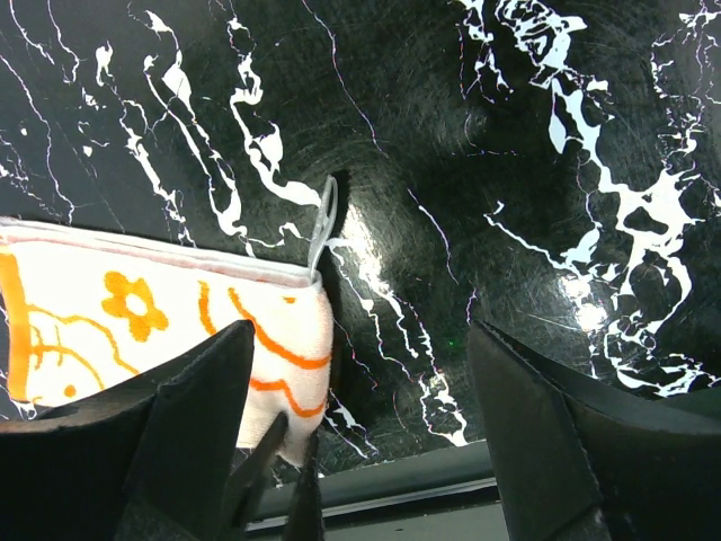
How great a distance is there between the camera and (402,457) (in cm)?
27.5

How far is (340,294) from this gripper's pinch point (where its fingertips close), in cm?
10.0

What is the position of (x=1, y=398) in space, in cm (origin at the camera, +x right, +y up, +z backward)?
(-30.0, -10.1, -36.0)

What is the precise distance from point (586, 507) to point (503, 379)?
44 mm

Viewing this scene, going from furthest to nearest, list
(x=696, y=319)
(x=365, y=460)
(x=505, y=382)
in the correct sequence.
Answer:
1. (x=365, y=460)
2. (x=696, y=319)
3. (x=505, y=382)

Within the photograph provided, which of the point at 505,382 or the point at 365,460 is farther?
the point at 365,460

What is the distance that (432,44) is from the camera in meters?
0.192

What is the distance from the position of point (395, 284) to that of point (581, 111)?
0.117m

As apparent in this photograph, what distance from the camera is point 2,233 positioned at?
28.1 centimetres

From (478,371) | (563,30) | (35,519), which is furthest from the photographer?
(563,30)

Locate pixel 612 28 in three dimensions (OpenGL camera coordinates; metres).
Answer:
(0.097, 0.097, -0.172)

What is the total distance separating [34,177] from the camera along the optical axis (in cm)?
28.3

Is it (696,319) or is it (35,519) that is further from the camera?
(696,319)

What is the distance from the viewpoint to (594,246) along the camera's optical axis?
201 mm

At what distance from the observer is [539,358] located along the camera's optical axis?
0.352ft

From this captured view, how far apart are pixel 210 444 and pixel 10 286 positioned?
0.285 metres

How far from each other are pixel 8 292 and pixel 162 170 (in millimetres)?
158

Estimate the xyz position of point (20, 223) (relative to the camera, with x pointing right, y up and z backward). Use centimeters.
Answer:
(-22.5, 3.4, -28.5)

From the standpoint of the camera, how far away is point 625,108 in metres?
0.179

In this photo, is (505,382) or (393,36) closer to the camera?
(505,382)

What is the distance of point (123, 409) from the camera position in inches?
3.04

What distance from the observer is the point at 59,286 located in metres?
0.288

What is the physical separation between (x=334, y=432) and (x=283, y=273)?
11.1cm

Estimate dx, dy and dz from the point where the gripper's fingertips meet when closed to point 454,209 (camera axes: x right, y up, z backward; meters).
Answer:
(0.045, 0.051, -0.064)

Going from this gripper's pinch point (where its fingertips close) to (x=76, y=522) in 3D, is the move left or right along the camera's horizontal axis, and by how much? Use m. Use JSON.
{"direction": "left", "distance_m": 0.039}

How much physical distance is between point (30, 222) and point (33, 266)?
0.029 metres

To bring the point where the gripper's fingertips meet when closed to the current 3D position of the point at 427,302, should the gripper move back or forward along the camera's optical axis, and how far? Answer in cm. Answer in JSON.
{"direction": "forward", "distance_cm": 8.5}
